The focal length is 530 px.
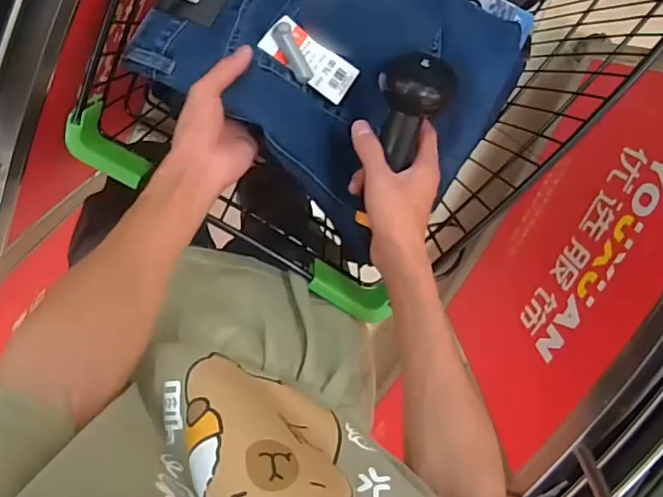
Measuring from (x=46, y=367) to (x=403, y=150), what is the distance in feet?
1.05

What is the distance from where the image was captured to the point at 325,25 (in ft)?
1.55

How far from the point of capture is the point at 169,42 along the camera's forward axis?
16.57 inches

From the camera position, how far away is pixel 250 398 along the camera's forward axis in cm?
31.0

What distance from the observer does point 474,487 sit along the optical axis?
352mm

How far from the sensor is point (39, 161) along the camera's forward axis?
0.66m

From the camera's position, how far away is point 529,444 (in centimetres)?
73.8

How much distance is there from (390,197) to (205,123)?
15.6cm

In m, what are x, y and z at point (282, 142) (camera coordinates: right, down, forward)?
(-0.039, -0.091, 0.446)

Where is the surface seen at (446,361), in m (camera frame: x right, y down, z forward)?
(0.090, 0.082, 0.391)

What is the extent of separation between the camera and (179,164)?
15.41 inches

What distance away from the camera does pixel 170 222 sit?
372mm

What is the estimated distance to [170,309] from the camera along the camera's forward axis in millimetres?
414

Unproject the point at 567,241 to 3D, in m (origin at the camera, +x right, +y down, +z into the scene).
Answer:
(0.424, -0.028, 0.879)

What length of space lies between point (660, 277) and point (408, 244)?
1.564 feet
